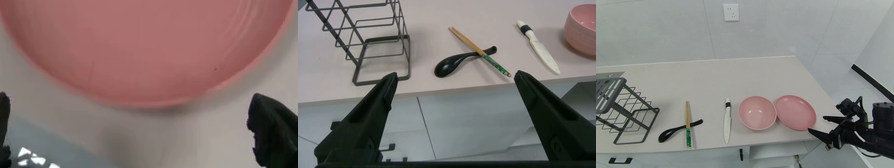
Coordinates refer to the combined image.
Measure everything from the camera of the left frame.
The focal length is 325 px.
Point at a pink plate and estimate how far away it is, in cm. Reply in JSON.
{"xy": [145, 6], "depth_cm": 19.4}
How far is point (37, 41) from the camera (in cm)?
19.1
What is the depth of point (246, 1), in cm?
18.0
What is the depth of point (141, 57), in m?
0.188
